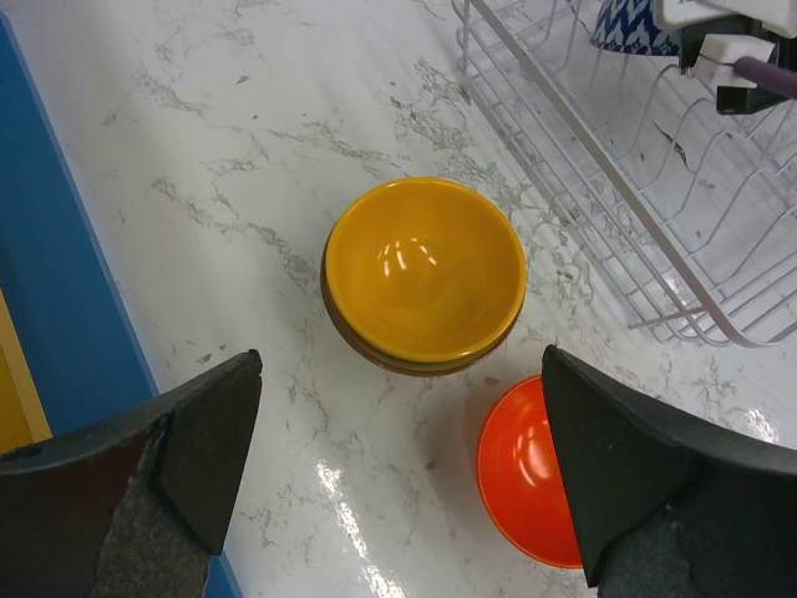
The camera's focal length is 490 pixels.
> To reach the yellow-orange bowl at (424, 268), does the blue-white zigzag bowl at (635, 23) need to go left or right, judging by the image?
left
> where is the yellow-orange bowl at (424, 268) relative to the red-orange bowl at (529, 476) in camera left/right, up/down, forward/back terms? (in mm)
left 69 millimetres, then up 134 millimetres, then back 11 millimetres
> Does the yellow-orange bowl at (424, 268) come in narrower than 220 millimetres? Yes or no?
yes
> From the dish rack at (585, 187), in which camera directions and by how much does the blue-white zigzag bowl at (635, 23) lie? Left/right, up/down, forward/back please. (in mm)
right 1 millimetre, then up 86 millimetres, then back 86 millimetres
